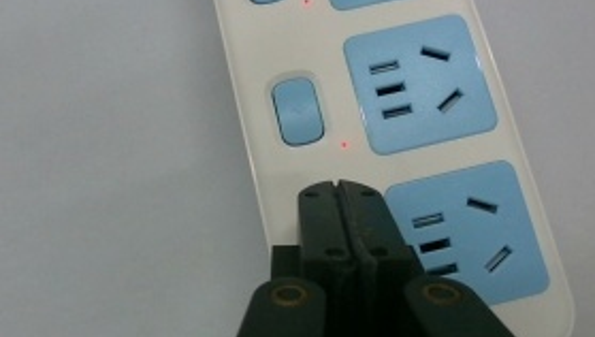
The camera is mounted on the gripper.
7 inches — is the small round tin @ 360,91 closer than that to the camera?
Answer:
Not in this picture.
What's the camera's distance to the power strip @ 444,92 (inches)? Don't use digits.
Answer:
Five inches.
